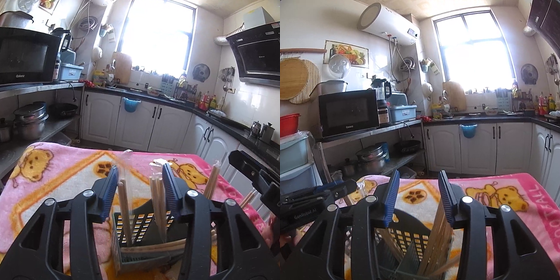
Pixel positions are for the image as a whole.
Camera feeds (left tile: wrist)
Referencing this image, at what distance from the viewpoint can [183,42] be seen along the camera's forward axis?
1.672 meters

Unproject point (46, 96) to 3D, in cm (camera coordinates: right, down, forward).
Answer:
(-100.1, -46.5, 111.0)

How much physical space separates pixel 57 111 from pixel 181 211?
4.492 feet

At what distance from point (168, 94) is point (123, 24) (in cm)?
137.5

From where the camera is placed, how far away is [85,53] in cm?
133.5

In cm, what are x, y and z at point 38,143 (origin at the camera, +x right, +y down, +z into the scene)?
(-40.6, 1.4, 42.0)

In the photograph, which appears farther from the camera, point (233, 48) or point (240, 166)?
point (233, 48)

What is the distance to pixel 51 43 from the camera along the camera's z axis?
0.424 m

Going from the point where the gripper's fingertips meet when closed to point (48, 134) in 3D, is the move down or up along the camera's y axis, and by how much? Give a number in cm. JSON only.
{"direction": "up", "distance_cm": 7.2}

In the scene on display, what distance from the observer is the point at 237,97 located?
51.61 inches

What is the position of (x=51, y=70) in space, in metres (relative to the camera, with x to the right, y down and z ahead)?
(-0.459, -0.354, 0.506)

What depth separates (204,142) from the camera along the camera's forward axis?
1146 mm

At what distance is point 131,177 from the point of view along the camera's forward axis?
1.360 feet

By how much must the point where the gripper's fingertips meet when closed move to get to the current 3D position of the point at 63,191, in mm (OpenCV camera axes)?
(-198, 102, 155)

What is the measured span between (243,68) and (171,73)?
3.599ft

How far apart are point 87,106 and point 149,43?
1384 mm

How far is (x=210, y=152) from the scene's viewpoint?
1034 millimetres

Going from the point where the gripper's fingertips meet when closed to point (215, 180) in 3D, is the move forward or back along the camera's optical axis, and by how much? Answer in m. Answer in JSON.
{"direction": "forward", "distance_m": 0.064}

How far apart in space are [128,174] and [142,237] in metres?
0.242

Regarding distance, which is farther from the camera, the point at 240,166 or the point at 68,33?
the point at 68,33

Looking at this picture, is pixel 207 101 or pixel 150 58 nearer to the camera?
pixel 207 101

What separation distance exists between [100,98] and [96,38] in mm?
891

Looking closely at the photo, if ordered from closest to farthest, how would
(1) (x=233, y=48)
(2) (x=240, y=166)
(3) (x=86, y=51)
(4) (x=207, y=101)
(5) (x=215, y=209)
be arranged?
1. (5) (x=215, y=209)
2. (2) (x=240, y=166)
3. (1) (x=233, y=48)
4. (3) (x=86, y=51)
5. (4) (x=207, y=101)

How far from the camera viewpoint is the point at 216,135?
0.981m

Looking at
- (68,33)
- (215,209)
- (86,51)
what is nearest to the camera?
(215,209)

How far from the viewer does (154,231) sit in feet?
0.593

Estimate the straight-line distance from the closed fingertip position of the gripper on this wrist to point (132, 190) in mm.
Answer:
257
